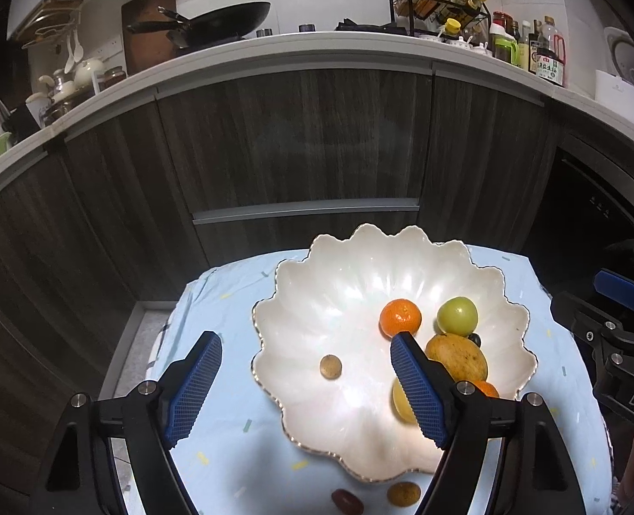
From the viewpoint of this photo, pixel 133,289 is 80.2 cm away.
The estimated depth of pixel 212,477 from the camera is 16.5 cm.
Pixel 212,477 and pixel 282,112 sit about 58.6 cm from each other.
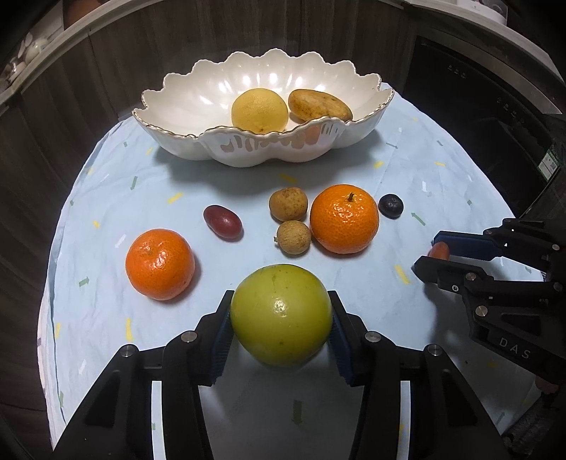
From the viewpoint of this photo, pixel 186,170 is 19.0 cm away.
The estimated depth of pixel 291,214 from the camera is 14.8 cm.
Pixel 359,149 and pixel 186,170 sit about 18.0 cm from each other.
